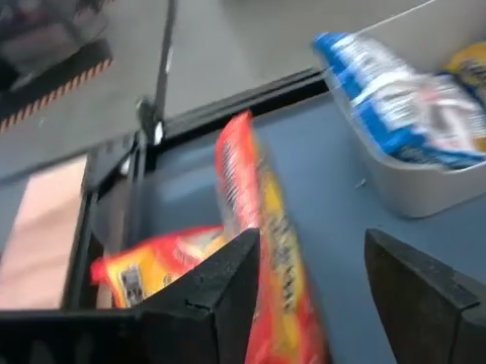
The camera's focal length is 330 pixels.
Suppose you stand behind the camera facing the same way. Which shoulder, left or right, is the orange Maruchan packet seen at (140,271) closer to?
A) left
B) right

A) left

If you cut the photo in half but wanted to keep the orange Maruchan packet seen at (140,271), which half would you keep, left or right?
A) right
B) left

B) left

